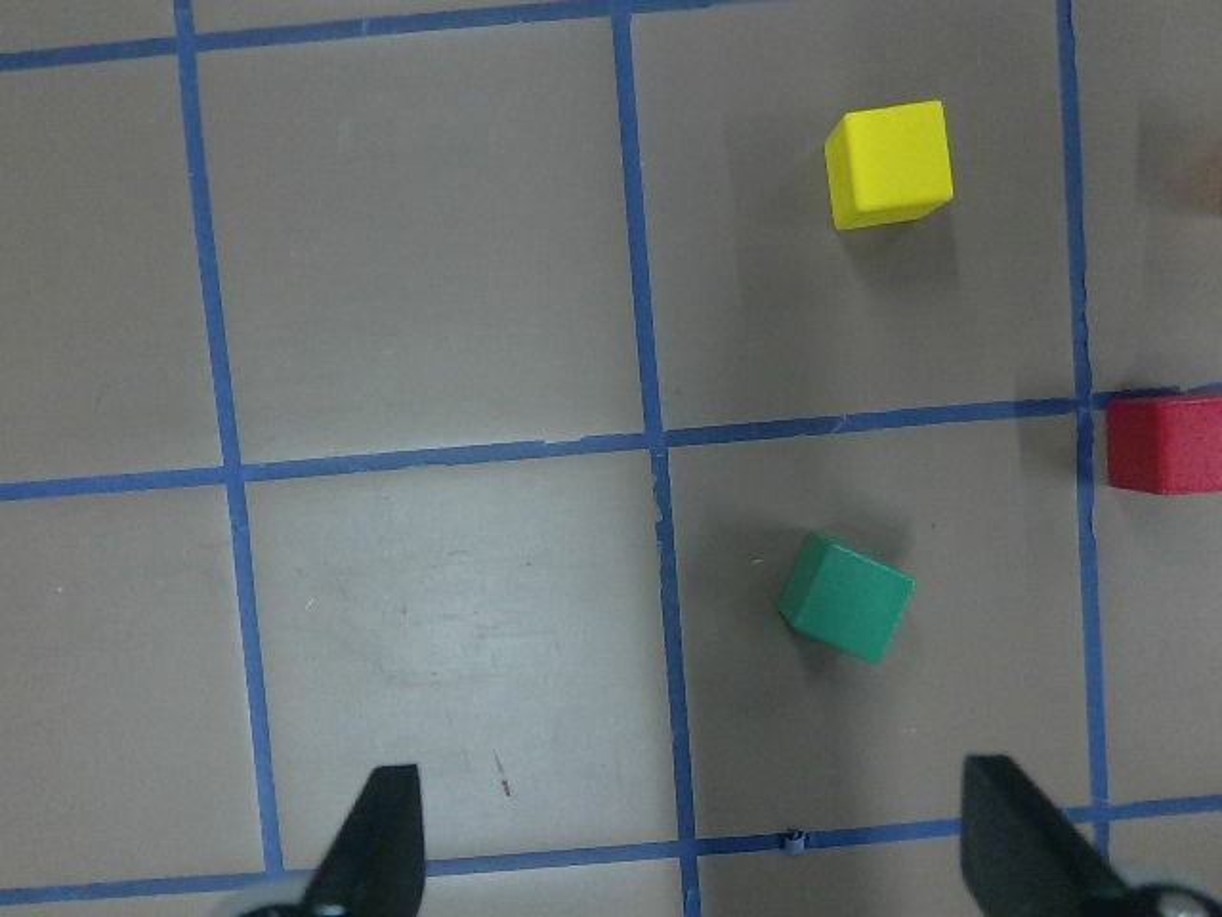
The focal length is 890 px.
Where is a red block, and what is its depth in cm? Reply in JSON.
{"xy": [1165, 440], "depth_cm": 44.9}
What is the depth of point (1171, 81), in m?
0.486
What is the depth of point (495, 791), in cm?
50.9
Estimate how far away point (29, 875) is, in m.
0.511
